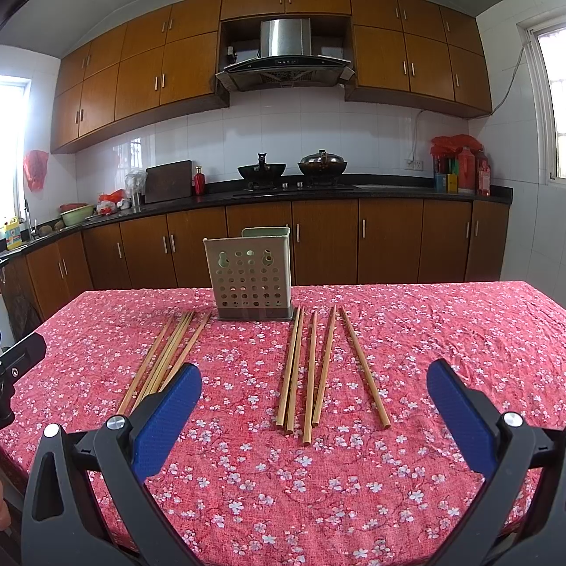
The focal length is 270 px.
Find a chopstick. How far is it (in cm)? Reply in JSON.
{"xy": [355, 342], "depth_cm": 37.5}
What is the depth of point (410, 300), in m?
0.503
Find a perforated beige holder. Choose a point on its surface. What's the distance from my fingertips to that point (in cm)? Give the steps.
Where the fingertips would meet: at (317, 360), depth ≈ 12.9 cm
Perforated beige holder: at (250, 267), depth ≈ 40.4 cm
Forward = object depth − fingertip depth = 40.4 − 12.9 = 27.5 cm
Right of the fingertips ≈ -9.9 cm
Down from the fingertips ≈ -6.5 cm
Distance = √(forward² + right² + down²) = √(27.5² + (-9.9)² + (-6.5)²) = 29.9 cm
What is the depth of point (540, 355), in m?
0.302
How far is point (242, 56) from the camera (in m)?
1.479
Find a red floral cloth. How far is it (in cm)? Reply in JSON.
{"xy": [370, 497], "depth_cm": 16.8}
